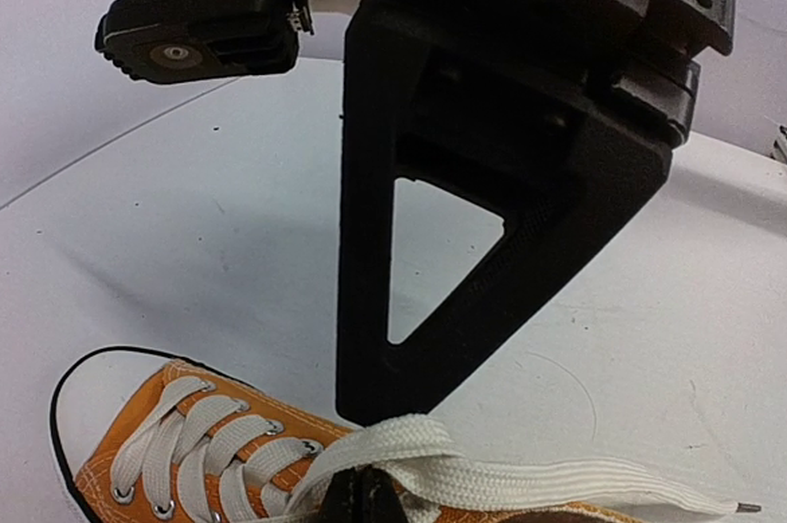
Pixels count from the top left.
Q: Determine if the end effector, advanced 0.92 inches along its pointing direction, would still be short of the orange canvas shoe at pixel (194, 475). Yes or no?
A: No.
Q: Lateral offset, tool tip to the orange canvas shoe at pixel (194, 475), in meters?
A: Lining my fingers up with the orange canvas shoe at pixel (194, 475) takes a sideways move of 0.05 meters to the left.
